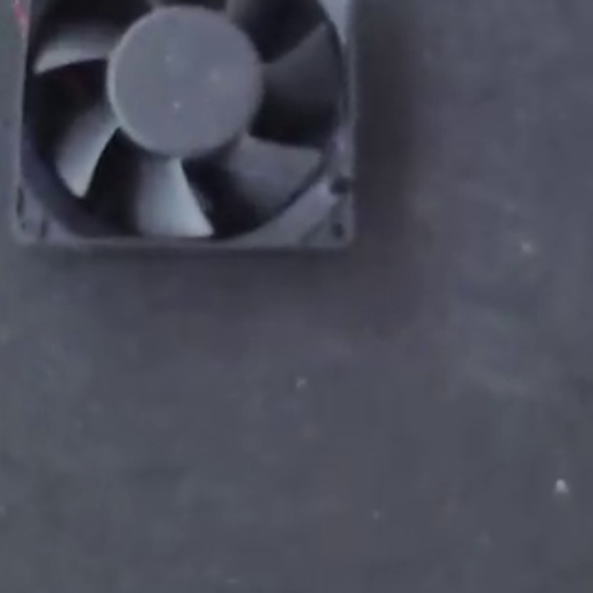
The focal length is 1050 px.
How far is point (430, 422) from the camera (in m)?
0.313
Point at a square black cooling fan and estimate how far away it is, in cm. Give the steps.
Location: (189, 74)
Endpoints: (20, 83), (352, 93)
Size in the image = √((352 - 20)² + (93 - 83)²) = 332 px
Actual size ≈ 9.3 cm
Depth = focal length × actual size / size in the image = 1050 × 9.3 / 332 = 29.4 cm
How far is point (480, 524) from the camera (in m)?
0.311
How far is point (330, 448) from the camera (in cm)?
30.5
